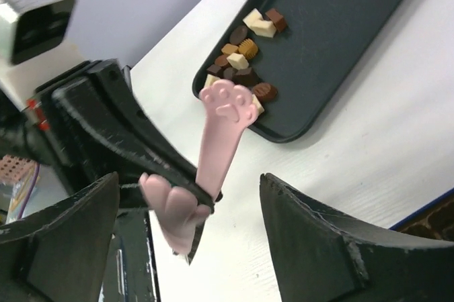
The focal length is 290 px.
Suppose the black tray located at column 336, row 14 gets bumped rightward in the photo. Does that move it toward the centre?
no
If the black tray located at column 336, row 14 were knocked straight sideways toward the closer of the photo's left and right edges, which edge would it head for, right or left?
right
